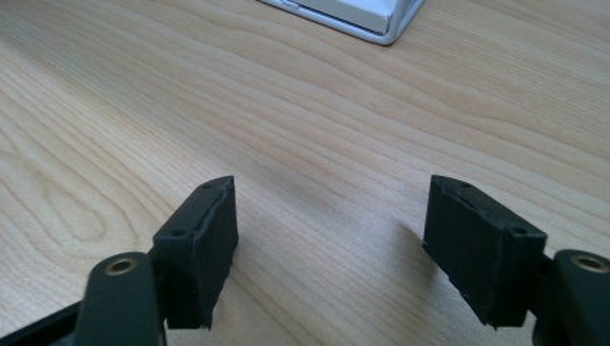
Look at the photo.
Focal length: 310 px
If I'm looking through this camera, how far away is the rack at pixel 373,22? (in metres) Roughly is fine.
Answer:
About 0.17 metres
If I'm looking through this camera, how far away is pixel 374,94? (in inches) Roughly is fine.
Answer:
About 6 inches
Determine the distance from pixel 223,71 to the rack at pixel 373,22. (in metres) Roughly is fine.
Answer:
About 0.08 metres
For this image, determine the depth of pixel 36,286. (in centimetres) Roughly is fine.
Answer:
About 10 centimetres
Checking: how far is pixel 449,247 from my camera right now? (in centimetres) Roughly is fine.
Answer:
About 8 centimetres
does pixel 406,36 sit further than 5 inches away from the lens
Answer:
Yes
